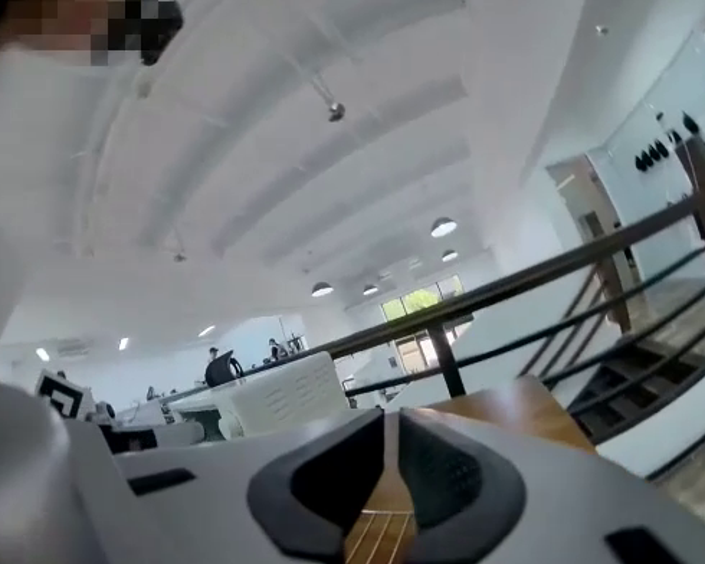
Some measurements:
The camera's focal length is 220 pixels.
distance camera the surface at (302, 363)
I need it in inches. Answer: 16.7 inches
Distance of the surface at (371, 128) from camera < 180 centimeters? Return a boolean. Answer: false
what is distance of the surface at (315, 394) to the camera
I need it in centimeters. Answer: 40.9 centimeters
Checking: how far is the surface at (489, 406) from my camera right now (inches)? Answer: 16.1 inches
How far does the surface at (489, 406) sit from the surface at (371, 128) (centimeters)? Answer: 355.6 centimeters
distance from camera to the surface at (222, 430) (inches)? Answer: 10.9 inches
